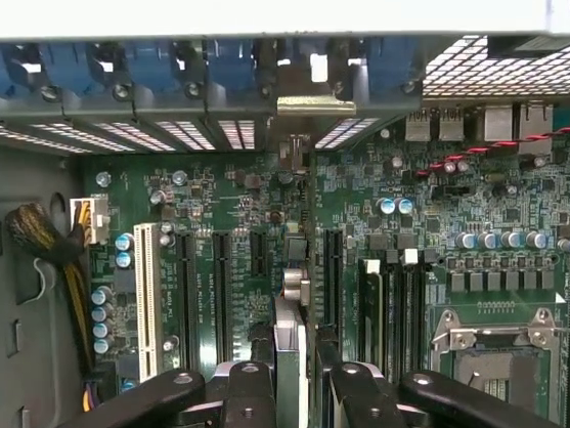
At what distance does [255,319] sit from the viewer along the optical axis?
8.83 inches

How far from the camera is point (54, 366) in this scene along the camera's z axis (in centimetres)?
19.2

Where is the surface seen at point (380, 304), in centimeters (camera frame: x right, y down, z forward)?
(4.8, 4.6, 20.5)

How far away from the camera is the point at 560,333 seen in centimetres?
23.6

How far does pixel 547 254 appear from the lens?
0.768 ft

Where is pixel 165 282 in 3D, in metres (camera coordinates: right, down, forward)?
(-0.066, 0.038, 0.220)

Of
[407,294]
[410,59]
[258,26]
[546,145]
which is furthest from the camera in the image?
[407,294]

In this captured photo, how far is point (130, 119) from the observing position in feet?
0.391

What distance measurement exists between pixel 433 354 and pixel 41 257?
20.6 centimetres

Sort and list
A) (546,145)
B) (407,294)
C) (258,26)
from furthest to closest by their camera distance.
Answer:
(407,294) → (546,145) → (258,26)

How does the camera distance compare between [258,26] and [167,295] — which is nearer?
[258,26]

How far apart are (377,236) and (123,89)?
0.155m

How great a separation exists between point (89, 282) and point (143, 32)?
0.592 feet

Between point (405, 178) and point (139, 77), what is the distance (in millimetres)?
164

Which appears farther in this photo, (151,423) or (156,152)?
(156,152)

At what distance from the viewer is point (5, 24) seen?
2.73 inches

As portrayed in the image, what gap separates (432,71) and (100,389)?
21.3 cm

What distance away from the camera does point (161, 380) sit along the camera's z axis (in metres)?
0.098

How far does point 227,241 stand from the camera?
216mm

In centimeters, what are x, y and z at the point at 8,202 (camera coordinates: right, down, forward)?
(-11.4, -0.5, 16.0)

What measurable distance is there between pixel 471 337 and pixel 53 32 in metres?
0.240

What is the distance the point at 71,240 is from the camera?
6.47 inches

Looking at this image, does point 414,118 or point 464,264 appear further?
point 464,264
